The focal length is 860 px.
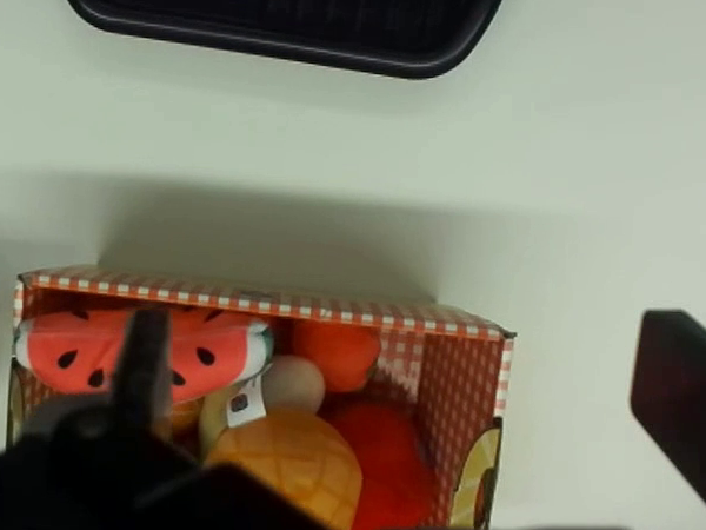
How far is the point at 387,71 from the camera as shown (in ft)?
1.597

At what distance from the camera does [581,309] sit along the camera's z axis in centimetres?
55.5

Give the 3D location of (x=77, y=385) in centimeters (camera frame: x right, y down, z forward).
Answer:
(-14.5, 6.4, 44.2)

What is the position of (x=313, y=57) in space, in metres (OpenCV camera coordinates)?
(-0.023, -0.117, 0.484)

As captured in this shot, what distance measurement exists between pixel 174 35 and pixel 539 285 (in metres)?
0.266

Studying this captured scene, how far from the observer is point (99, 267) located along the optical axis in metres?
0.483

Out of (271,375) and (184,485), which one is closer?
(184,485)

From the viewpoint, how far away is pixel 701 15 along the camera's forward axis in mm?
512

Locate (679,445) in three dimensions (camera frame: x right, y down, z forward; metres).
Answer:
(0.053, 0.030, 0.153)

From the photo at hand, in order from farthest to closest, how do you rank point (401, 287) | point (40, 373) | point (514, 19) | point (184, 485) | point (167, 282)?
point (401, 287) > point (514, 19) > point (167, 282) > point (40, 373) > point (184, 485)

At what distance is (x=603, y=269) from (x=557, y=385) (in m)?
0.079

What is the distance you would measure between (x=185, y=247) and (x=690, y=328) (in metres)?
0.410

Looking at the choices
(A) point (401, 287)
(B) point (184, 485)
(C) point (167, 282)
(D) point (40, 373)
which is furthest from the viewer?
(A) point (401, 287)

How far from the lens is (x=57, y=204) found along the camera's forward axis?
51.9 centimetres

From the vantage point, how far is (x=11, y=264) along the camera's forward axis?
52.8cm

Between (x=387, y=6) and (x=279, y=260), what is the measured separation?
0.540ft

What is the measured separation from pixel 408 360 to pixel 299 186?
129mm

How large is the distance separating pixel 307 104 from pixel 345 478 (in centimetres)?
21.7

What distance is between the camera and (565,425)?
575 millimetres

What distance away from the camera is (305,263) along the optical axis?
0.538 m

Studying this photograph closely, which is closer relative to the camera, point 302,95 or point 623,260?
point 302,95

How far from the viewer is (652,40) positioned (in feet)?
1.686

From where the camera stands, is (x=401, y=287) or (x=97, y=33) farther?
(x=401, y=287)
